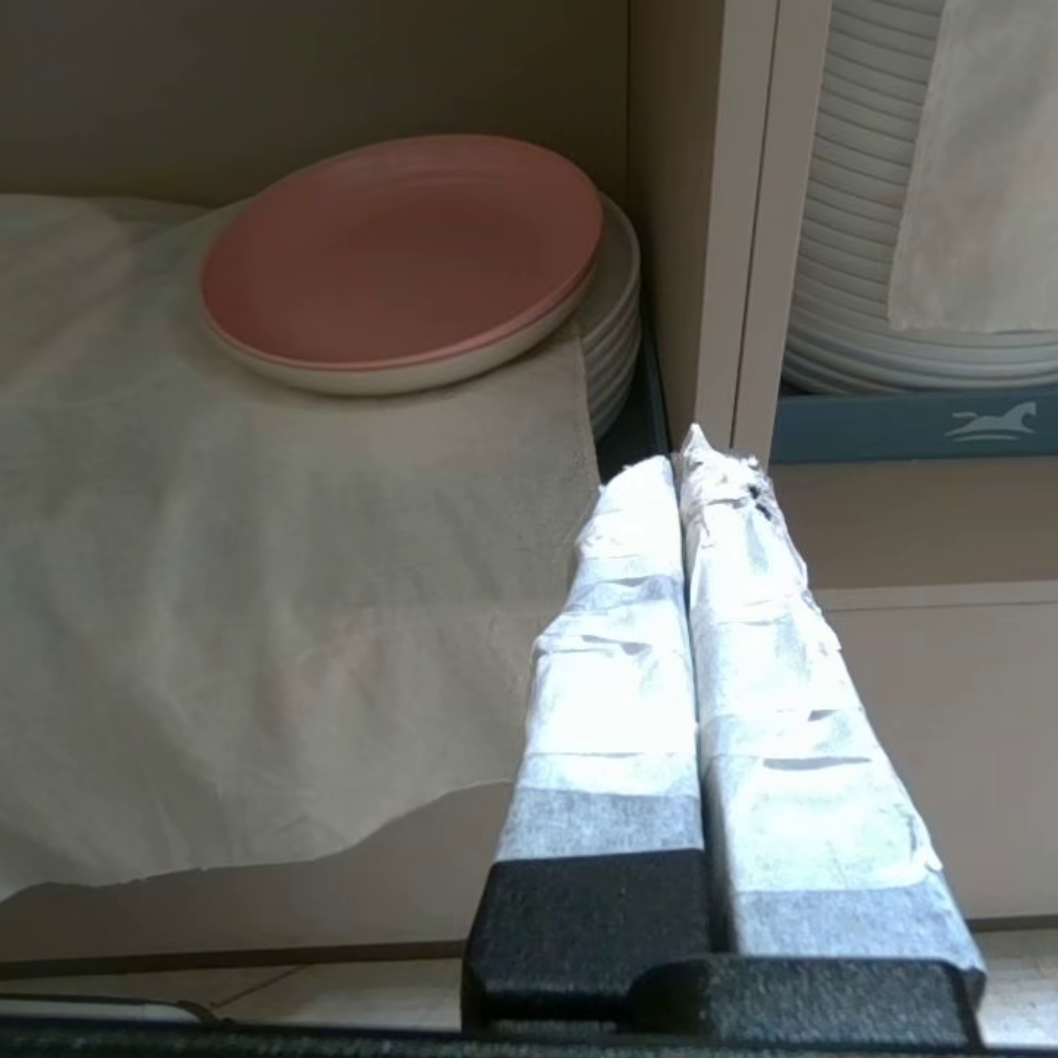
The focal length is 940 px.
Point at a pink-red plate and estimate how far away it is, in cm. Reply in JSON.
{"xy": [397, 269], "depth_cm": 45.3}
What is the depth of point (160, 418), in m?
0.40
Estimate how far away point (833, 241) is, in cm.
40.2
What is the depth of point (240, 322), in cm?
41.1
